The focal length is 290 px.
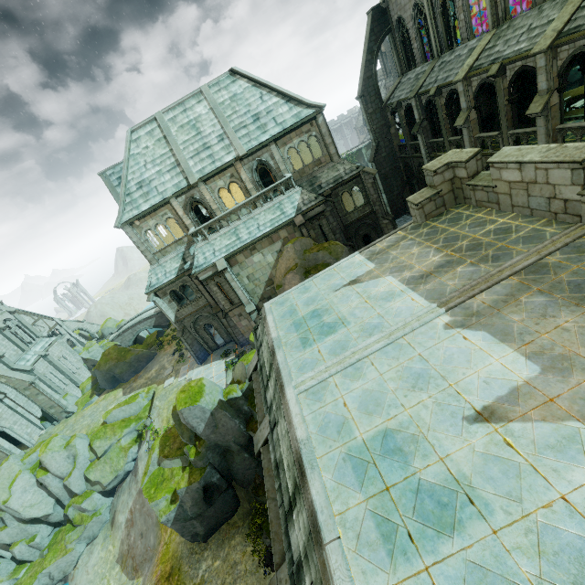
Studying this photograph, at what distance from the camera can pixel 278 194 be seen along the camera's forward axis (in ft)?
87.9

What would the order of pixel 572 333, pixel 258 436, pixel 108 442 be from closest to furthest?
pixel 572 333 → pixel 258 436 → pixel 108 442

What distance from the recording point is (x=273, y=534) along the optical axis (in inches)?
263

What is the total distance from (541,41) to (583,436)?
68.6ft

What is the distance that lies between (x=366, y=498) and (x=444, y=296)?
5.13m

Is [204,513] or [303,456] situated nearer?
[303,456]

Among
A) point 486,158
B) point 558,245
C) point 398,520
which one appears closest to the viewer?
point 398,520

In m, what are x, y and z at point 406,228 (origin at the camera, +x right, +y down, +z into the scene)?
(4.55, -2.58, 11.70)

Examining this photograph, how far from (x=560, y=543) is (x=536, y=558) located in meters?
0.34

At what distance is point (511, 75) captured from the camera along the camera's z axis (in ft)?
58.7

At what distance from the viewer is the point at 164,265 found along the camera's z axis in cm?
2512

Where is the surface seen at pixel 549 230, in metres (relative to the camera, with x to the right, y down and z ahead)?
(6.82, -1.64, 7.75)

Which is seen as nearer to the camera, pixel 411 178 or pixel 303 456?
pixel 303 456

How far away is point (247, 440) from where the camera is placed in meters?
17.3

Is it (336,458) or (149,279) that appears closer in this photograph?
(336,458)

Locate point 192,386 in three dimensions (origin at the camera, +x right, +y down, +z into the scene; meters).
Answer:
(-5.76, 5.39, 16.83)

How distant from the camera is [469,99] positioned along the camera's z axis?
20953 mm

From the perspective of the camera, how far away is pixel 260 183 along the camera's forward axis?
80.4 feet

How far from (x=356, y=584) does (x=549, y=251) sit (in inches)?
314

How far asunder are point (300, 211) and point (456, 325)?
17591mm

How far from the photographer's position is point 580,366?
15.9 ft

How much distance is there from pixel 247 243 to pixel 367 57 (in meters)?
23.2

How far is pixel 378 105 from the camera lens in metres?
30.8
